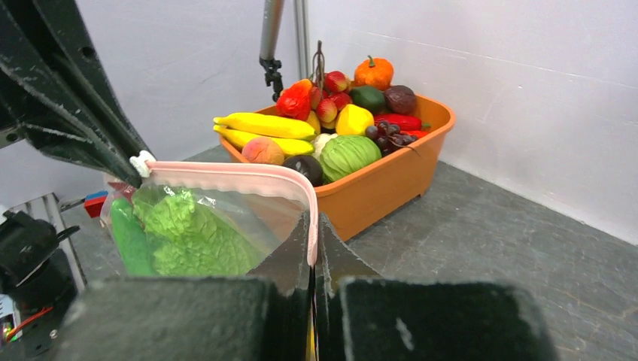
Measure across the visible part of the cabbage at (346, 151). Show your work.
Actual span: about 5.7 cm
Opposite edges: (339, 136), (355, 171)
Apparent span = sqrt((355 - 339)^2 + (171 - 136)^2) = 38 px
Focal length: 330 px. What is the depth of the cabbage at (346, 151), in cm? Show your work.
Distance from the camera = focal length * actual span / apparent span = 330 * 5.7 / 38 = 49.5 cm
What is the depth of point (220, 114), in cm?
90.4
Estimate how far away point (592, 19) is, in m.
0.486
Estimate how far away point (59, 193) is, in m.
0.726
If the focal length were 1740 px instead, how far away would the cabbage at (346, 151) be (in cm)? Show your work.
Distance from the camera = focal length * actual span / apparent span = 1740 * 5.7 / 38 = 261.0 cm
